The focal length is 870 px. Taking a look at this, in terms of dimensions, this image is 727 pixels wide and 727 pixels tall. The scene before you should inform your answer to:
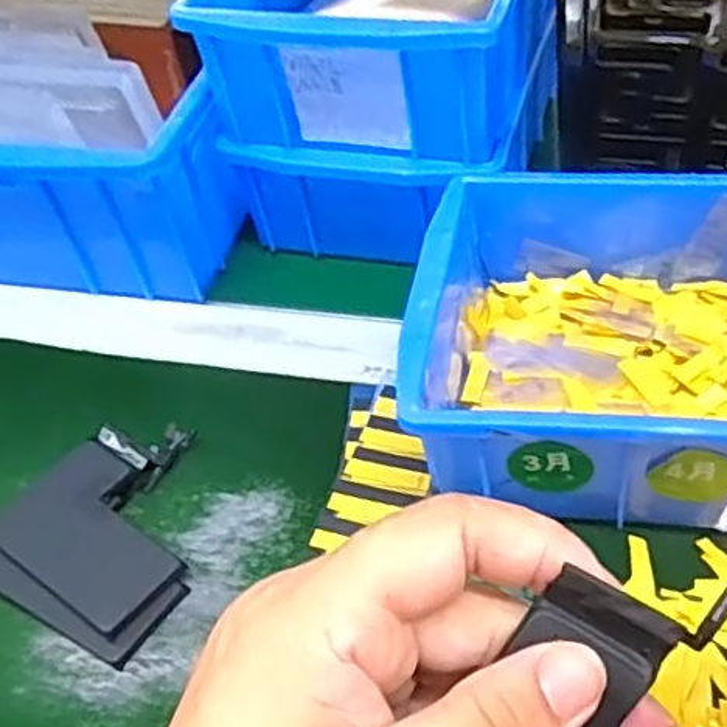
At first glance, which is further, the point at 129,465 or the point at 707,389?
the point at 129,465

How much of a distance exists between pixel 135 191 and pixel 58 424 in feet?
0.338

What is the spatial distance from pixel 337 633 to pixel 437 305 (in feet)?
0.571

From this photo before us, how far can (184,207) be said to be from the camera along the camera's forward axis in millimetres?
403

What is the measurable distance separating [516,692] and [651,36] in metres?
0.260

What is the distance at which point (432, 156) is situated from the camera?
0.373 meters

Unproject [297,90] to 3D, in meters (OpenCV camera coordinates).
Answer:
(-0.026, -0.111, 0.374)

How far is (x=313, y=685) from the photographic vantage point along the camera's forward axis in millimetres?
151

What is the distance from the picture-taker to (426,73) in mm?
348

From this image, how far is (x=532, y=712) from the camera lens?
0.156 metres

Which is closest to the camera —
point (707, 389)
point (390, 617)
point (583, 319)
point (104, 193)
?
point (390, 617)

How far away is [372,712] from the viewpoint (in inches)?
6.17

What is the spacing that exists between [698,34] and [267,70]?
17.0 cm

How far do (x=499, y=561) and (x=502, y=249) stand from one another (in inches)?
9.00

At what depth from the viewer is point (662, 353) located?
33.1 cm

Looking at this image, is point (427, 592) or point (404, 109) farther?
point (404, 109)

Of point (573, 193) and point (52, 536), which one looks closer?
point (52, 536)

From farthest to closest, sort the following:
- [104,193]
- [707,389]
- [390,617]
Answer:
[104,193] → [707,389] → [390,617]

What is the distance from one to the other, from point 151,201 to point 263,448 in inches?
4.53

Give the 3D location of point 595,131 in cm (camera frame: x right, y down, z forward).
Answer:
(10.1, -10.0, 37.6)

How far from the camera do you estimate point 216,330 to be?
409 millimetres

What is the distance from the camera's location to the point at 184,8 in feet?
1.193

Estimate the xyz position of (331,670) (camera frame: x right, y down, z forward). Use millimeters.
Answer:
(-6, 55, 154)
